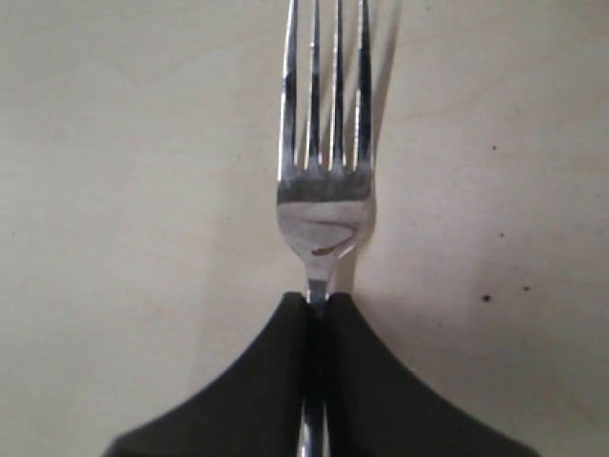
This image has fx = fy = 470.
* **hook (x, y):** no hook in this image
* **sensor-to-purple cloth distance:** no purple cloth visible
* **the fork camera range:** 0.123 m
